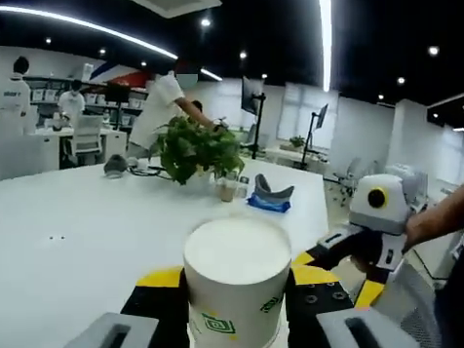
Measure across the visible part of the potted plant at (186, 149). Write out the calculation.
Actual size ≈ 31.7 cm
Opposite edges: (160, 155), (235, 139)
Size in pixels = √((235 - 160)² + (155 - 139)²) = 77 px
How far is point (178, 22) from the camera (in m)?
3.092
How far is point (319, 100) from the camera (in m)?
5.267
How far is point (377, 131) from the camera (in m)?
4.571
